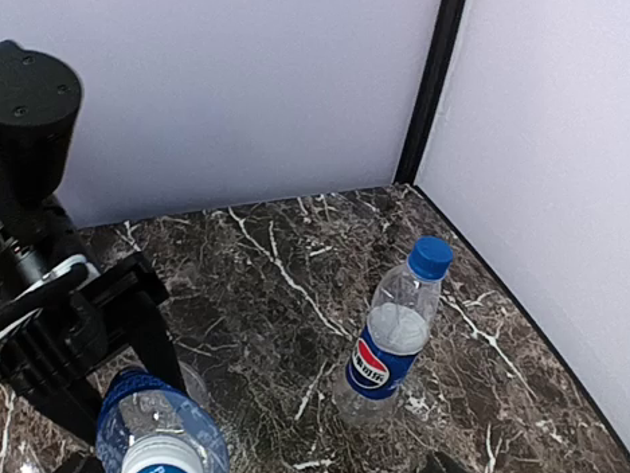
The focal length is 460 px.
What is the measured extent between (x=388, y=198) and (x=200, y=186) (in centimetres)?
32.3

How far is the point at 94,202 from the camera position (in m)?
0.645

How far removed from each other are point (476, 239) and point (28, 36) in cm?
73.7

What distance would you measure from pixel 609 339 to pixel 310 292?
41.7 cm

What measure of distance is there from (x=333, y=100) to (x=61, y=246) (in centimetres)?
58.5

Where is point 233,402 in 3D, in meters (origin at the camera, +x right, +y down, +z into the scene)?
(-0.084, 0.175, 0.458)

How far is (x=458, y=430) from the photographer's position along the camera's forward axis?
47.6 centimetres

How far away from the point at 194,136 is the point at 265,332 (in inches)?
12.36

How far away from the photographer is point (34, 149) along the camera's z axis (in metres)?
0.172

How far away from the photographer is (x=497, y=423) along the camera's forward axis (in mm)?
488

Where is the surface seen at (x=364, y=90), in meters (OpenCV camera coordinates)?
(0.086, -0.242, 0.742)

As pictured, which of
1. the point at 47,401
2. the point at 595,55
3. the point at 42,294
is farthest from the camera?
the point at 595,55

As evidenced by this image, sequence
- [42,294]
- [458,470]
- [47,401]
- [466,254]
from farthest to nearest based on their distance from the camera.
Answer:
[466,254] → [47,401] → [42,294] → [458,470]

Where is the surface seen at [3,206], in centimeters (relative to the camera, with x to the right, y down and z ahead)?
(-15.1, -1.6, 18.8)

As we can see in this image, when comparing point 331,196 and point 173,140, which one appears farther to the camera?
point 331,196

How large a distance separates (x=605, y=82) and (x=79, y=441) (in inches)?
28.83

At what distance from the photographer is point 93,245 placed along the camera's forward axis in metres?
0.597

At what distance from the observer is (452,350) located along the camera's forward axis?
0.565 m

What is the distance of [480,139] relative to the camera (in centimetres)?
71.5

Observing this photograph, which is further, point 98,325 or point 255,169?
point 255,169

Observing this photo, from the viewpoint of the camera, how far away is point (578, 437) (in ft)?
1.589

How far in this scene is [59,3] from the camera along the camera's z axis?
45.1 centimetres
